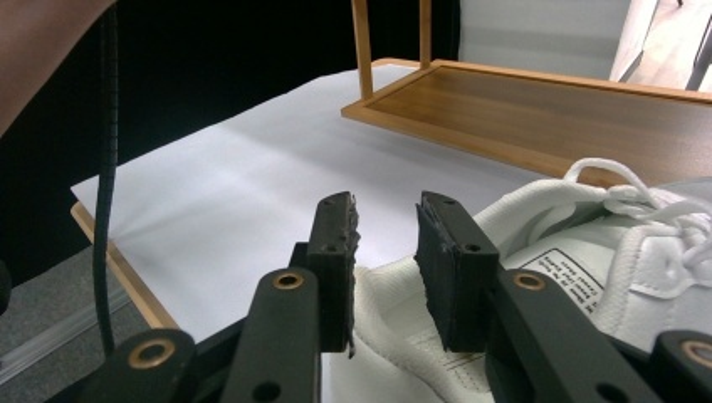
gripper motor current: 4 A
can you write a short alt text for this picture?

a black robot gripper reaches toward a white lace-up shoe beside a wooden shelf.

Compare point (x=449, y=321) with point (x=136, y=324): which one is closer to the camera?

Point (x=449, y=321)

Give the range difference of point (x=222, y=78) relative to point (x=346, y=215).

About 110.6 cm

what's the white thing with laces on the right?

a shoe

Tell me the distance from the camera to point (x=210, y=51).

About 115.0 cm

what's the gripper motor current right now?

the gripper motor current is 4 A.

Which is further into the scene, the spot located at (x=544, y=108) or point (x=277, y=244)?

The spot located at (x=544, y=108)

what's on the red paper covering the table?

the paper is white, not red

